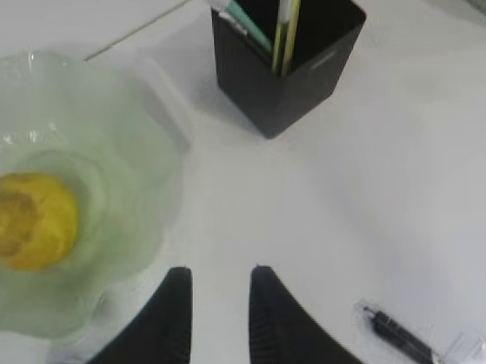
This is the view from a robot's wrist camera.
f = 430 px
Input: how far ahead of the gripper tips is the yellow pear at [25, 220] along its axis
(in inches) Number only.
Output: 6.1
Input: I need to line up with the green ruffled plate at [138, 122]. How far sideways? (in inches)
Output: 2.4 to the left
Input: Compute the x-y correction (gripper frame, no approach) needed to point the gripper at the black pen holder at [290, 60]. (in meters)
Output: 0.056 to the right, 0.045 up
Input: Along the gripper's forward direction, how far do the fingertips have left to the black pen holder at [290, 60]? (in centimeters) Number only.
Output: 24.0
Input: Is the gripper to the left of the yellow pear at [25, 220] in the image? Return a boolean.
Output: False
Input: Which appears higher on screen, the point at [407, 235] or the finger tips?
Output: The point at [407, 235]
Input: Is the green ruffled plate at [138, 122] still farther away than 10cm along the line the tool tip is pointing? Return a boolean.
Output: True
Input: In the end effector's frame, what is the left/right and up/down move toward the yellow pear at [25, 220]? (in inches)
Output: 5.0 to the left, 2.0 down
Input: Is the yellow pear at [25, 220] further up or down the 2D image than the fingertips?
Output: Up
